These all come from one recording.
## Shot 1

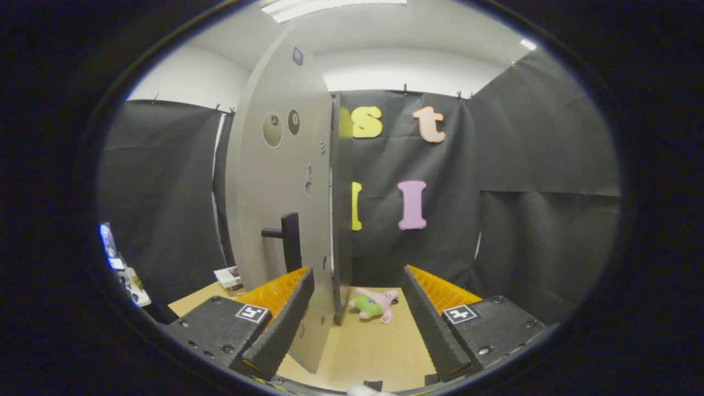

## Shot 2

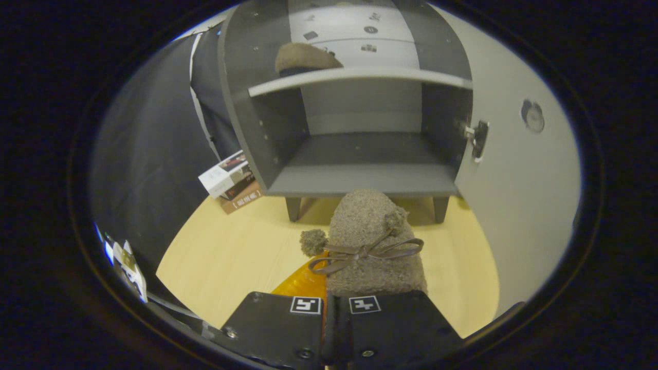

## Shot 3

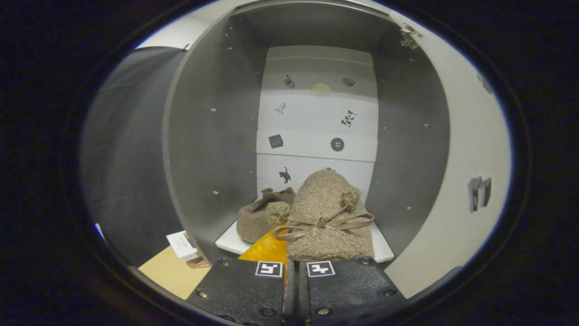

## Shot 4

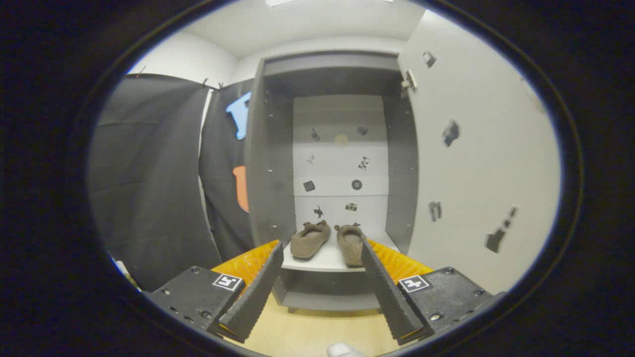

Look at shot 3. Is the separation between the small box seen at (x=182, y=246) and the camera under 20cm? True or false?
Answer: false
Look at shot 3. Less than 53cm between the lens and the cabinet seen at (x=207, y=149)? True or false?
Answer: true
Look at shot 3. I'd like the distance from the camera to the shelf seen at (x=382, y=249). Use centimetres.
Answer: approximately 21.8cm
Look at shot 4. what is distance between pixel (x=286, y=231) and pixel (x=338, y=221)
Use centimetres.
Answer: approximately 19.7cm
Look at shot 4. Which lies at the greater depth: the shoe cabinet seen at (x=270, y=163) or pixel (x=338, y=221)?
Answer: pixel (x=338, y=221)
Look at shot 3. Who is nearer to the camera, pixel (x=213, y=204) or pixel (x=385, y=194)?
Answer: pixel (x=213, y=204)
